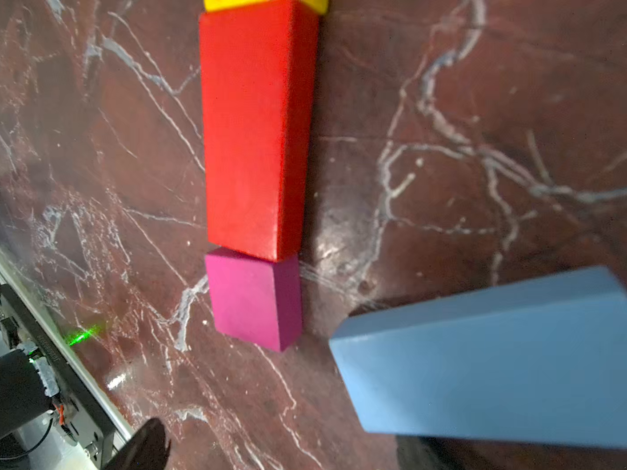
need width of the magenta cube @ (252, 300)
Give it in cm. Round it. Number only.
3
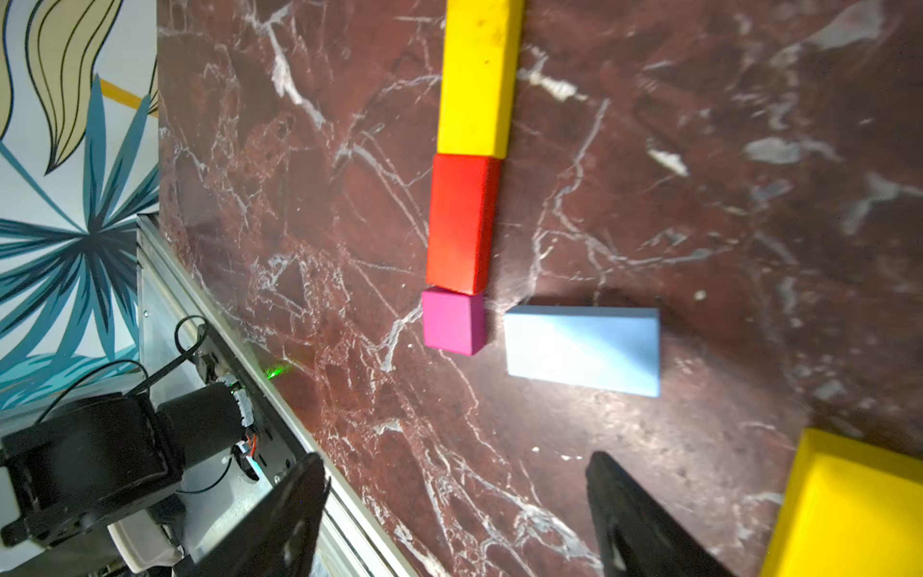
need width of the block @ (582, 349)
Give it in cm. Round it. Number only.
3
